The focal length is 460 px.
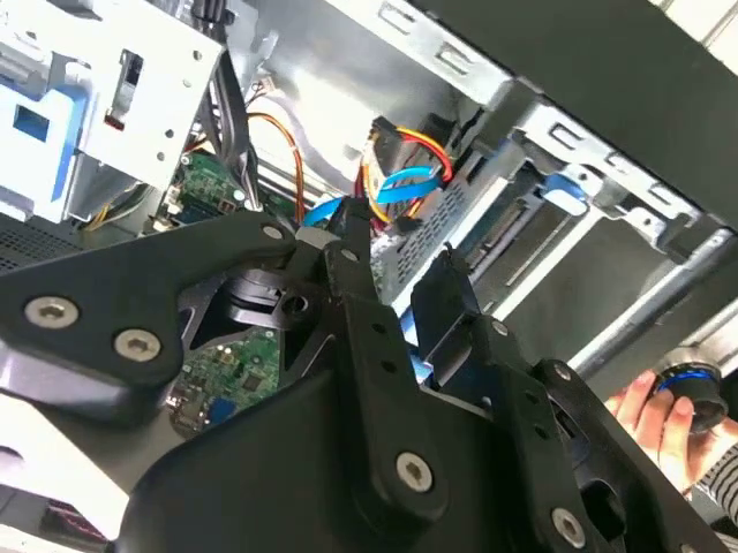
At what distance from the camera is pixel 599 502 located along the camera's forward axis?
9.2 cm

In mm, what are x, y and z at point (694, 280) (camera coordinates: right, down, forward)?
(133, 2, 183)

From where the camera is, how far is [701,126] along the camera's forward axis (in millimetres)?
148

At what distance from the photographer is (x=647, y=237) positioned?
0.191 m

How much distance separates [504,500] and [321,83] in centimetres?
29.1

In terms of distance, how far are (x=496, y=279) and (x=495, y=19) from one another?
0.108m

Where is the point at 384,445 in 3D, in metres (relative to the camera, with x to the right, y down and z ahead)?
(0.003, 0.024, 0.064)

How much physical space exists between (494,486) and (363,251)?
67mm

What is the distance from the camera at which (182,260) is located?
0.086 meters

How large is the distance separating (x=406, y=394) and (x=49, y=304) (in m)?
0.055

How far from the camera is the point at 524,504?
68 mm

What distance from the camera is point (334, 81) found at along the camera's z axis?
0.307m

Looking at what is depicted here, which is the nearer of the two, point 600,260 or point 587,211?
point 587,211

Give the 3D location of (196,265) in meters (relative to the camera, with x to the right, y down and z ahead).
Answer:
(-0.032, -0.002, 0.086)

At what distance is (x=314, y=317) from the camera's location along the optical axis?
107mm

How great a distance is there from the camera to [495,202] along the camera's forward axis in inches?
7.87

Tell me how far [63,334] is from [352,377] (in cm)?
4.2

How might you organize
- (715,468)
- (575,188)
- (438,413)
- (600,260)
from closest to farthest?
(438,413)
(575,188)
(600,260)
(715,468)

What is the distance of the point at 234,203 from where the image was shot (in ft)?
1.095

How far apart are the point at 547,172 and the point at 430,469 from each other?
143 mm

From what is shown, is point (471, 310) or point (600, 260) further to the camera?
point (600, 260)

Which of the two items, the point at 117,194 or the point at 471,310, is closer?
the point at 471,310

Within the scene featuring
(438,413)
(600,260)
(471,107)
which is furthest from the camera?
(471,107)
